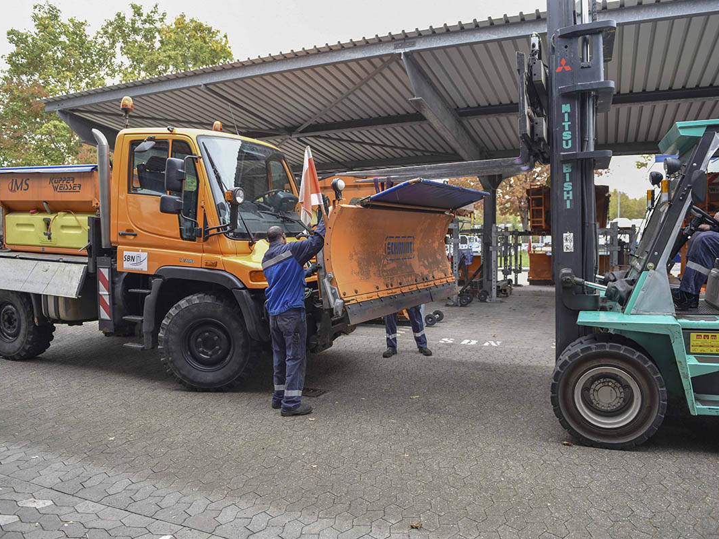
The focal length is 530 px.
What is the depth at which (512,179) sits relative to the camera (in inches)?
1259

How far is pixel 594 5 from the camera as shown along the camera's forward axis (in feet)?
16.1

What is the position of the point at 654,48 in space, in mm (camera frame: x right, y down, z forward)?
(4491, -3369, 8148)

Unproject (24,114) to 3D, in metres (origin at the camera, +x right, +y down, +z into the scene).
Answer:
(-14.42, -6.67, 22.93)

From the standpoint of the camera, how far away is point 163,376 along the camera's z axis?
22.0 feet

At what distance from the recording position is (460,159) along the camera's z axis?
46.5 feet

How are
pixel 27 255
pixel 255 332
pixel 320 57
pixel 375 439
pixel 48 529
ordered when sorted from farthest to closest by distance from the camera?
pixel 320 57 → pixel 27 255 → pixel 255 332 → pixel 375 439 → pixel 48 529

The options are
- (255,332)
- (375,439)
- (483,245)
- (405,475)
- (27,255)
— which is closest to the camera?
(405,475)

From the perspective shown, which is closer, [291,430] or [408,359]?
[291,430]

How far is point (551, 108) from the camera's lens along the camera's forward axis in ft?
16.0

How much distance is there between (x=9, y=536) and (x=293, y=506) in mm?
1671

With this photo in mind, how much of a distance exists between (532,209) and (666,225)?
1032 centimetres

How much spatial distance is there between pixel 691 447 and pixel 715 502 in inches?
37.6

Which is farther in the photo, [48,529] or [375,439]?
[375,439]

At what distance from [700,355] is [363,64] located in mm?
7212

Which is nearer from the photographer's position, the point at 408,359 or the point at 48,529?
the point at 48,529

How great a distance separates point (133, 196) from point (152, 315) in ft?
4.52

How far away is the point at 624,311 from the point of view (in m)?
4.29

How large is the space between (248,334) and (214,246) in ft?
3.26

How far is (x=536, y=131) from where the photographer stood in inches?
192

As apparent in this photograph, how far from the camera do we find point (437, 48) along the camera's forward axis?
817 cm

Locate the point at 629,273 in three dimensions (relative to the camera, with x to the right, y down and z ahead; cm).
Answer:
(247, 4, 491)

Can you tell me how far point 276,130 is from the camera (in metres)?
13.1
